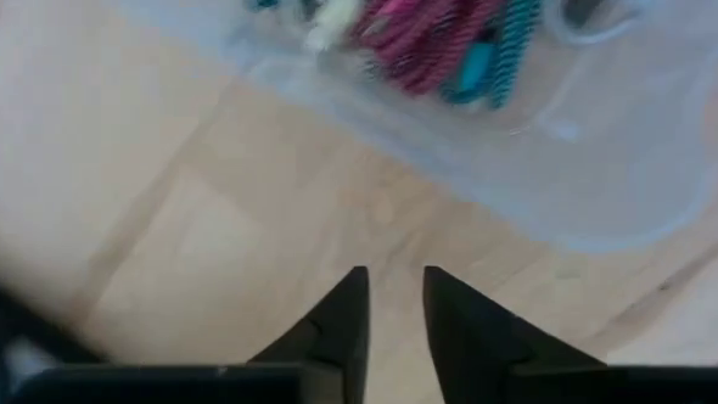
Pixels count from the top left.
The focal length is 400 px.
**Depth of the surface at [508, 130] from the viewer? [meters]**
0.154m

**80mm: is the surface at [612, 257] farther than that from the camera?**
yep

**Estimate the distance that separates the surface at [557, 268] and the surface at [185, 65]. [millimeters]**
179mm

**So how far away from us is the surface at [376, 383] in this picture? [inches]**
7.8in

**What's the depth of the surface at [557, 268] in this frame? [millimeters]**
167mm

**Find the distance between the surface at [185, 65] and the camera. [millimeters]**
163mm

